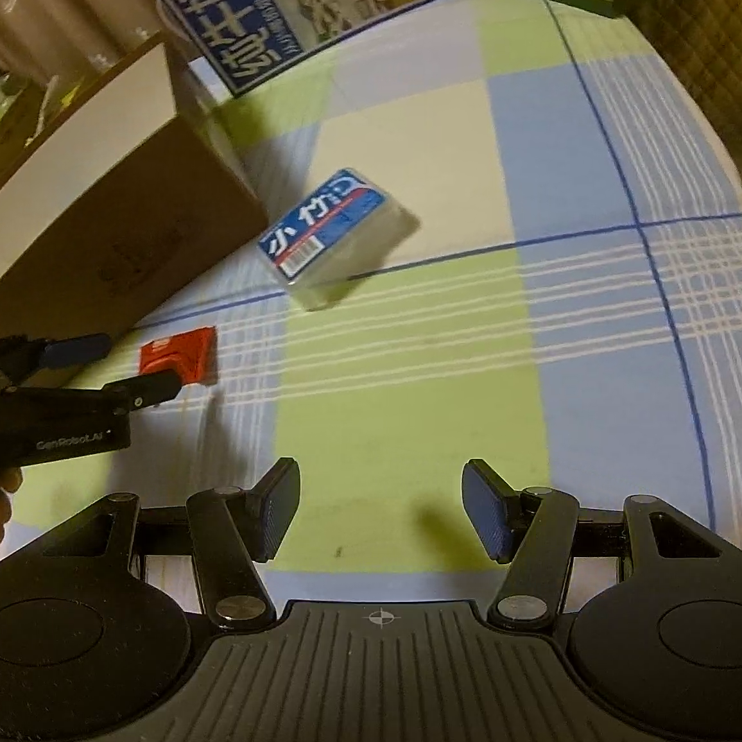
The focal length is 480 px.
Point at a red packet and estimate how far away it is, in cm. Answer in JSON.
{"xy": [190, 352], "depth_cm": 30.7}
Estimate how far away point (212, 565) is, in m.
0.068
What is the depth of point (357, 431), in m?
0.256
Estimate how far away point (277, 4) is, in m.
0.385
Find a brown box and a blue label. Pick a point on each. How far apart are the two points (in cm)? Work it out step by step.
Brown box: at (130, 195), depth ≈ 27.1 cm
Blue label: at (334, 210), depth ≈ 28.5 cm
Gap in the image plane ≈ 13.5 cm
Depth gap = 28.5 - 27.1 = 1.4 cm
Distance = √(gap in the image plane² + depth gap²) = √(13.5² + 1.4²) = 13.6 cm
